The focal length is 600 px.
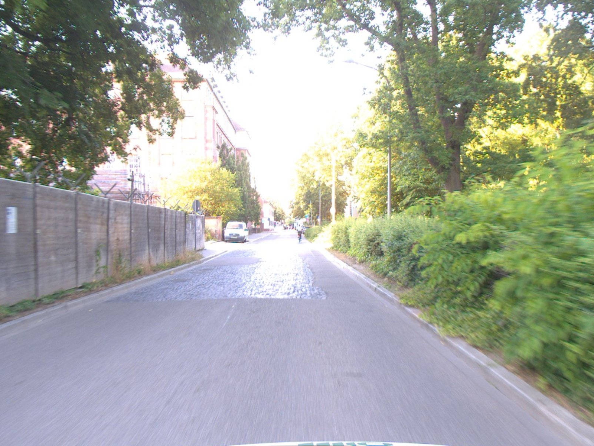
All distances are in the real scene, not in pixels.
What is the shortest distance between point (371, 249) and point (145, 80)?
1034 centimetres

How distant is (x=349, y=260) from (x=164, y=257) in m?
9.21

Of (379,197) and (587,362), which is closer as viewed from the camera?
(587,362)

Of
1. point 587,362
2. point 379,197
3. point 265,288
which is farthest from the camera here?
point 379,197

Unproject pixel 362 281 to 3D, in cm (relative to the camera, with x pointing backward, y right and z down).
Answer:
(-1763, 192, 166)

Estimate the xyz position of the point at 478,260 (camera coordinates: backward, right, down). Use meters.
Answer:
(-7.98, 2.43, 0.48)

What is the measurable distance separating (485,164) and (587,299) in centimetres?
2047

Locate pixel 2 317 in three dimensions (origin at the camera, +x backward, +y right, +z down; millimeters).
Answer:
(-9936, -4815, 1475)

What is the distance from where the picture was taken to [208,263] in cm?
3053

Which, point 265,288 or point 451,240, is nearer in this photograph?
point 451,240

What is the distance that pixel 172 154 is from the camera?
231ft

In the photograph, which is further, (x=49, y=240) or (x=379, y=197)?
(x=379, y=197)

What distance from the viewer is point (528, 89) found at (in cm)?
2889

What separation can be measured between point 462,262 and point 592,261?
424cm

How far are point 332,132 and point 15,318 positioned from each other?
63289 mm

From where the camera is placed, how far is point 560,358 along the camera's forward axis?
503 cm

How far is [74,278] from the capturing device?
13.4 meters

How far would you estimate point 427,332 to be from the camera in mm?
9032

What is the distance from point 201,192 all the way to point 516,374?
53881 millimetres

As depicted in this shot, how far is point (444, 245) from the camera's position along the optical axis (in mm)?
9816

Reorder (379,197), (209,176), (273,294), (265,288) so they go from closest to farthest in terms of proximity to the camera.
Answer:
(273,294), (265,288), (379,197), (209,176)

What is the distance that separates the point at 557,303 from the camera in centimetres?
493

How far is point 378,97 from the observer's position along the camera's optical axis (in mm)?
24716
